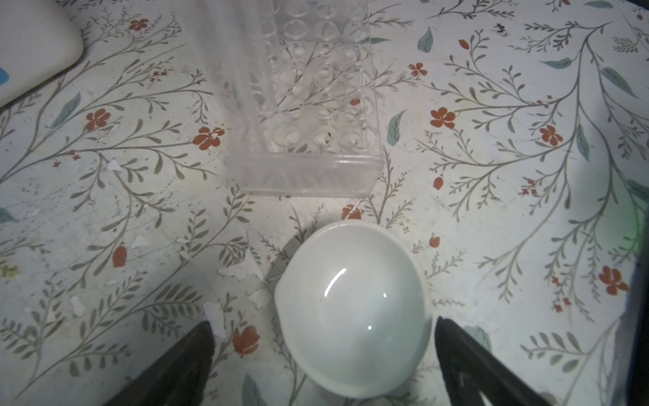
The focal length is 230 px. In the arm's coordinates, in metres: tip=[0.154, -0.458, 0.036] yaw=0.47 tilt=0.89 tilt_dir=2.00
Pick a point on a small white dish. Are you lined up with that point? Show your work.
Small white dish: at (350, 292)
Going straight down, the gripper lands at: (321, 333)
Gap right in the picture ≈ 0.015 m
Gap up in the picture ≈ 0.017 m
Picture right, in the arm's axes = (cos(yaw), sin(yaw)) = (cos(0.47), sin(0.47)) = (0.892, 0.453)
Picture up, in the arm's axes = (-sin(yaw), cos(yaw)) = (-0.453, 0.892)
Move = gap right · picture right + gap up · picture up = 0.015 · (0.892, 0.453) + 0.017 · (-0.453, 0.892) = (0.006, 0.022) m
New position = tip + move = (0.154, -0.458) + (0.006, 0.022) = (0.160, -0.436) m
Distance to move = √(0.006² + 0.022²) = 0.023 m
Lined up (within 0.02 m)? 0.023 ≥ 0.02, so no
